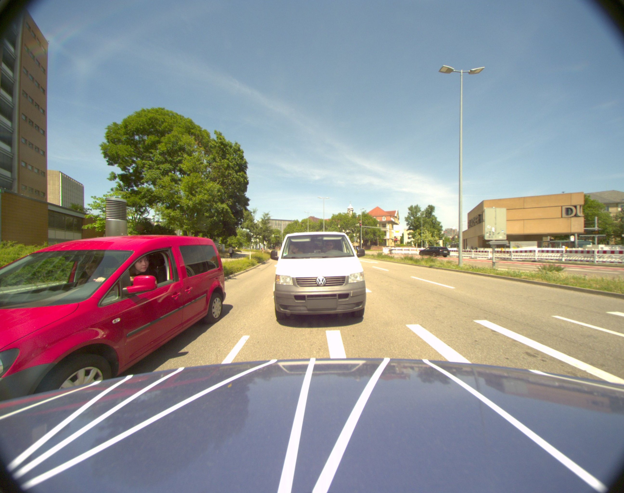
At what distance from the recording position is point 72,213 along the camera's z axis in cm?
2068

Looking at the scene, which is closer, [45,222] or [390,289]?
[390,289]

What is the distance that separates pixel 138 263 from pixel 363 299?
3.51m

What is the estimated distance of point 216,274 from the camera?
485 cm

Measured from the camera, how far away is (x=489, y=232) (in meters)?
11.0

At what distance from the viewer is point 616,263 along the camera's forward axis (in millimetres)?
14462

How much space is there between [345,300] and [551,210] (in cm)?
3651

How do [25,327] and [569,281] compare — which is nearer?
[25,327]

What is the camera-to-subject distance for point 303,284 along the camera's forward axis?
400cm

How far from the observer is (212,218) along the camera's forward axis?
1143 inches

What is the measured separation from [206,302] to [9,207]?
66.9ft

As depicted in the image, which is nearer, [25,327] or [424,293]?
[25,327]

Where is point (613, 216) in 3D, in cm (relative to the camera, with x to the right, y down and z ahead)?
(10158, -1108, 7423)

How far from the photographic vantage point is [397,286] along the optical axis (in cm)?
880

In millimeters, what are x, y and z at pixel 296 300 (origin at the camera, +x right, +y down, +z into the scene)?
(-288, 902, 3824)

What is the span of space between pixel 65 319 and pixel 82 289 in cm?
138

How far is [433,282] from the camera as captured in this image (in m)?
9.42

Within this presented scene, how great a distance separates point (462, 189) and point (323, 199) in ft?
117

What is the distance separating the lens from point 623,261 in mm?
14935

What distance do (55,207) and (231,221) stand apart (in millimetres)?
15159

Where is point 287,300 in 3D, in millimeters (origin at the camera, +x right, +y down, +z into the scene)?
(-457, 917, 3891)

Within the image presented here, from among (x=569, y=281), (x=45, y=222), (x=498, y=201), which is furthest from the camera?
(x=498, y=201)

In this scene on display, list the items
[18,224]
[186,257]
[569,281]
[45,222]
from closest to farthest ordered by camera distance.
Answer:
[186,257]
[569,281]
[18,224]
[45,222]
